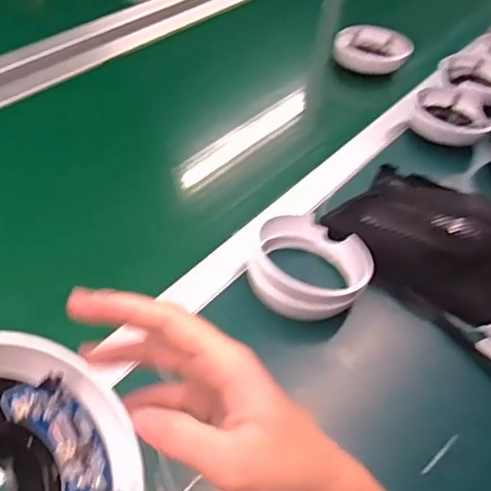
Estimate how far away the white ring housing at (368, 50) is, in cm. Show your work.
Edge pixels: (333, 41), (412, 54)
Actual size ≈ 13.2 cm
Apparent size = √((412 − 333)² + (54 − 41)²) = 80 px
Focal length ≈ 550 px
Depth = focal length × actual size / apparent size = 550 × 13.2 / 80 = 90.8 cm
